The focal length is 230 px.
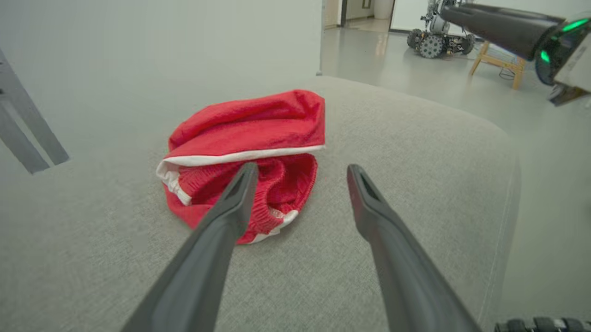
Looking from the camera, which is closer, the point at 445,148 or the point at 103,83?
the point at 445,148

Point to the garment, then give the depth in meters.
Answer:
[249, 124], 0.218 meters

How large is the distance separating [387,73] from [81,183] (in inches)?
89.18

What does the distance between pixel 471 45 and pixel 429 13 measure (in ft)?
1.95

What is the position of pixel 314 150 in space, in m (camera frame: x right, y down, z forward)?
(0.016, -0.007, 0.205)

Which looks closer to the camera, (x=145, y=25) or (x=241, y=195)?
(x=241, y=195)

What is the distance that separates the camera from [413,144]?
0.33 m

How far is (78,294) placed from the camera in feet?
0.51

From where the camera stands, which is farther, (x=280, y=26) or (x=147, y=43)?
(x=280, y=26)

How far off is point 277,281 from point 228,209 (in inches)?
4.72

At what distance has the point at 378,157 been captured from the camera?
0.969 ft

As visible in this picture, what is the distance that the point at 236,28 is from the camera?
712 mm

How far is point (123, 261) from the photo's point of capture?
177 mm

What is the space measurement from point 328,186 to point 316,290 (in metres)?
0.11

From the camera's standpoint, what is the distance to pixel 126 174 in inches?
10.41

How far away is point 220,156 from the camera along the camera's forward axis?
0.625 feet

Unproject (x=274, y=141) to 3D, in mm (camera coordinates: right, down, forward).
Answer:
(-19, -14, 198)

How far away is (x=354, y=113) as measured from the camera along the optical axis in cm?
39.5

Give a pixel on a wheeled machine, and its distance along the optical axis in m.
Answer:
(434,42), 2.227 m
